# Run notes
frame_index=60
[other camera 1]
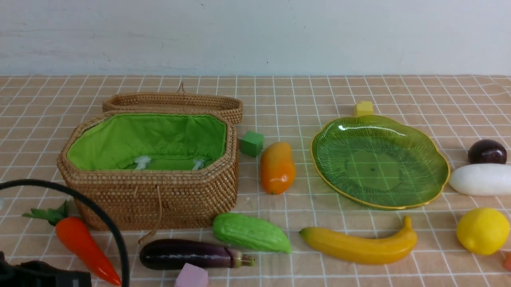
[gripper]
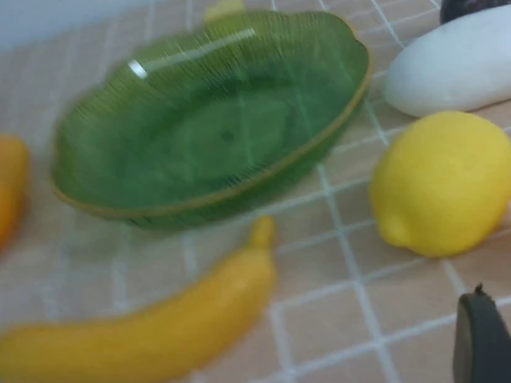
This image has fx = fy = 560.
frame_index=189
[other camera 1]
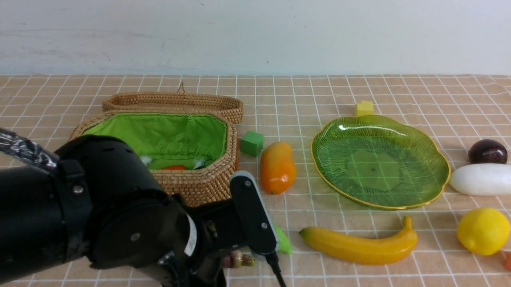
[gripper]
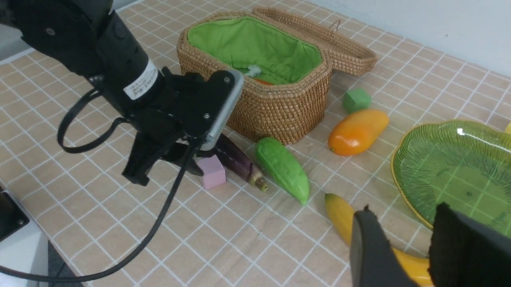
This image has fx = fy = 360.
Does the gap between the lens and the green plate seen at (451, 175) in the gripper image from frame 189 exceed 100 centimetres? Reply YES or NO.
NO

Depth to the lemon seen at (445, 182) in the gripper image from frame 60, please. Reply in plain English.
The depth is 25.0 centimetres.

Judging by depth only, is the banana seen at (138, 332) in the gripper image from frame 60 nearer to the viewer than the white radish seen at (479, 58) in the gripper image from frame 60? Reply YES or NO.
YES

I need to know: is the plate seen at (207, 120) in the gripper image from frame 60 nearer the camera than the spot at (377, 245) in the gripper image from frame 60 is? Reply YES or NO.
NO

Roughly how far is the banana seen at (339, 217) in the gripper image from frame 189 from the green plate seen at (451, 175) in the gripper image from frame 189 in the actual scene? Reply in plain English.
My estimate is 21.9 centimetres.

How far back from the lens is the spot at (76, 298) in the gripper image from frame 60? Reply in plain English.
Estimated at 37.4 centimetres.

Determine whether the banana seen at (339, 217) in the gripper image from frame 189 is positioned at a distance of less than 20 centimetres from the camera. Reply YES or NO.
NO

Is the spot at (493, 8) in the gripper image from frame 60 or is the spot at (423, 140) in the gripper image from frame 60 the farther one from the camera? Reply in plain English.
Probably the spot at (493, 8) in the gripper image from frame 60.

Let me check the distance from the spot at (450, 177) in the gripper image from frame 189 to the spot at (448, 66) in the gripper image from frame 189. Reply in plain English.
Around 32.4 centimetres, point to point.

